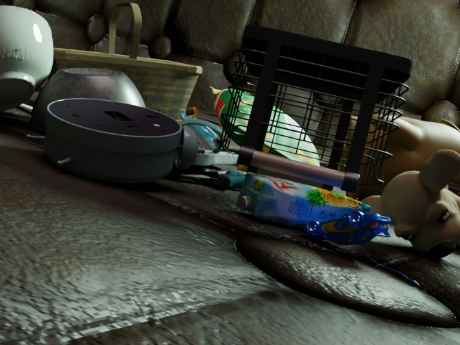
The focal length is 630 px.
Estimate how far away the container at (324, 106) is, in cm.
67.4
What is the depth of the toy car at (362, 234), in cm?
51.3
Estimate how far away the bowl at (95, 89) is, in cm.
75.7
